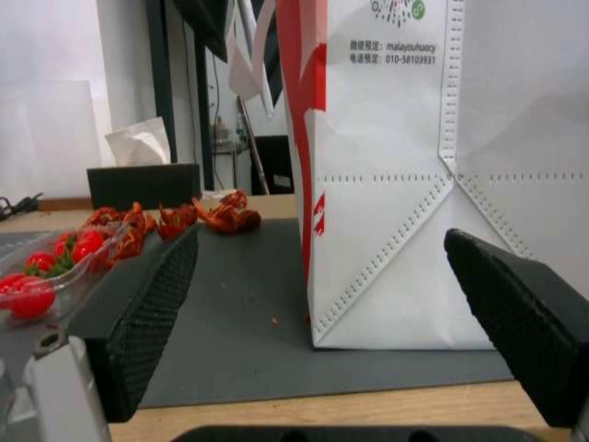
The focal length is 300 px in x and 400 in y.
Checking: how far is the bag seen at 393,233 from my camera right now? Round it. Approximately 0.21 m.
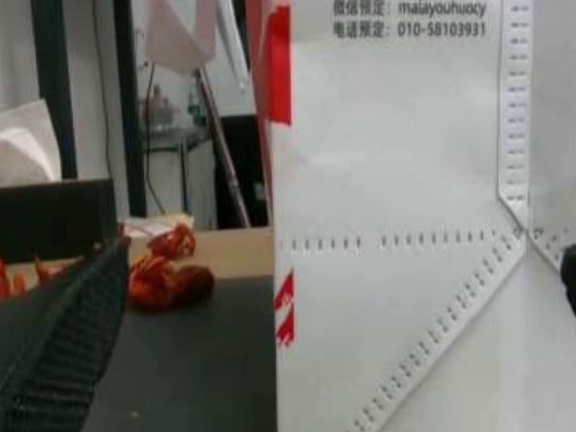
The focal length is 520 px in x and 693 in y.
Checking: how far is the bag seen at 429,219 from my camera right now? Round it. Approximately 0.20 m.
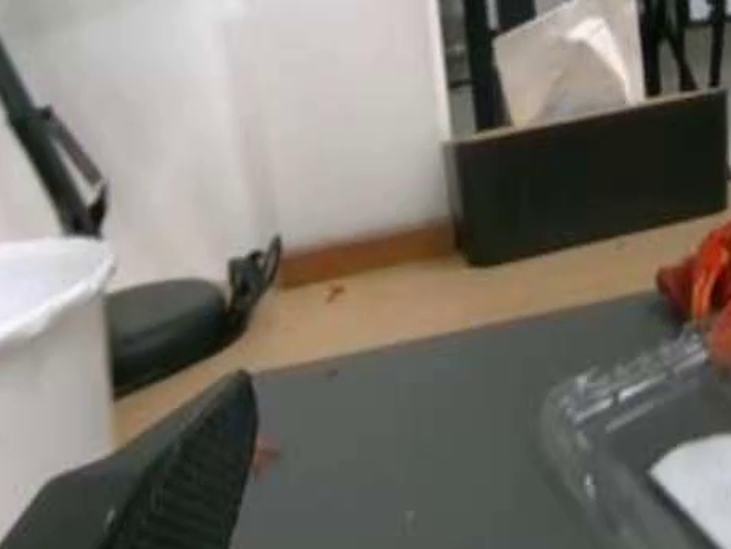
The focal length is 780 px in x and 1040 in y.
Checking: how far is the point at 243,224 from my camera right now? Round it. Approximately 0.74 m.
